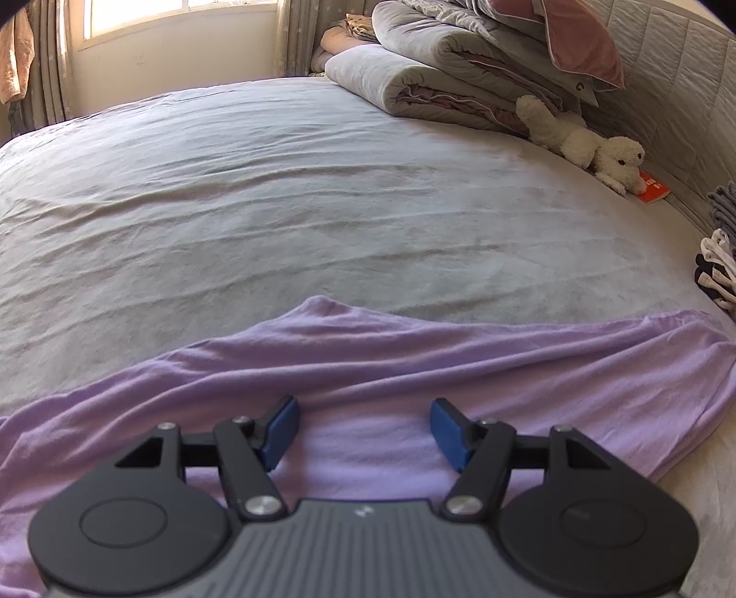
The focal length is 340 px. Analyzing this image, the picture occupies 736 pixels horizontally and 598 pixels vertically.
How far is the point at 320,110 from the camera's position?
2.046ft

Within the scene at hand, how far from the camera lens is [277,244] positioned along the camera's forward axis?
0.834ft

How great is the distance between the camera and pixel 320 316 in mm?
188

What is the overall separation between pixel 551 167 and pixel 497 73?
28.1 centimetres

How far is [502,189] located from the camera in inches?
15.42

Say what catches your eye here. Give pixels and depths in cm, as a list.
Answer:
- lilac garment (414,368): 17.7 cm
- white plush dog (594,143): 52.3 cm

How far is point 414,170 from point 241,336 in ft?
1.065

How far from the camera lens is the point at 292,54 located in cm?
161.0

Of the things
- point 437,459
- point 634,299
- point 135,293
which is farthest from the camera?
point 634,299

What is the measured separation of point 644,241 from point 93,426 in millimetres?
639

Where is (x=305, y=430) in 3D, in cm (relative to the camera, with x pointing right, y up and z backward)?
(-2.6, -4.7, -14.7)

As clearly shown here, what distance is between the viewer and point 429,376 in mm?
169

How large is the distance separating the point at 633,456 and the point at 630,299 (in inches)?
7.31

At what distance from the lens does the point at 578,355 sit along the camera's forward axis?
19.1cm

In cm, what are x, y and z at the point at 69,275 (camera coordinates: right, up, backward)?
(-24.7, 4.1, -20.8)

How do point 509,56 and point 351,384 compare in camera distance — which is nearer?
point 351,384

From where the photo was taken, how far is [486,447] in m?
0.082

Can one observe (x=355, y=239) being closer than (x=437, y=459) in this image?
No
